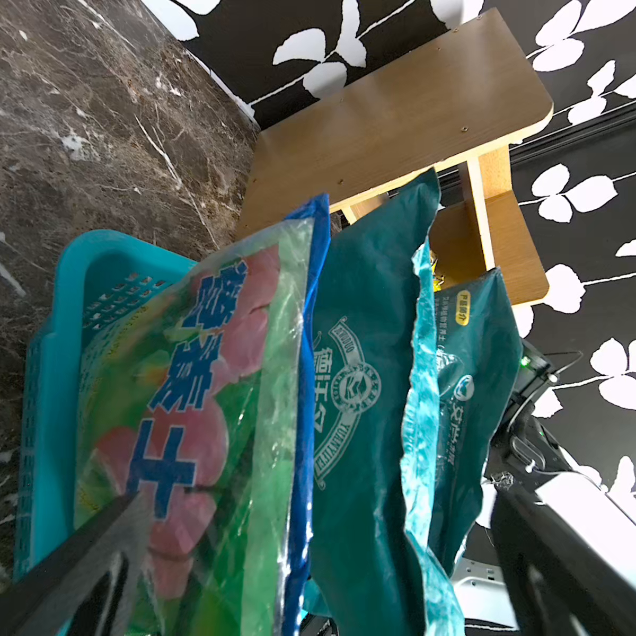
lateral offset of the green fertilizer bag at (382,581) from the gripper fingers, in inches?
0.8 in right
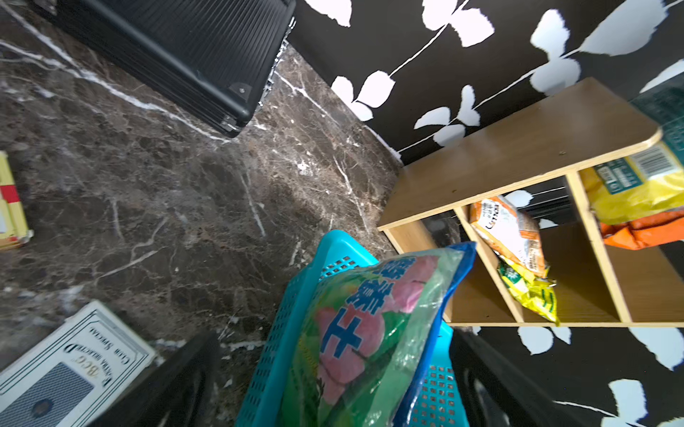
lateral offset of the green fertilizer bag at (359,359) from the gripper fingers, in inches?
0.5 in right
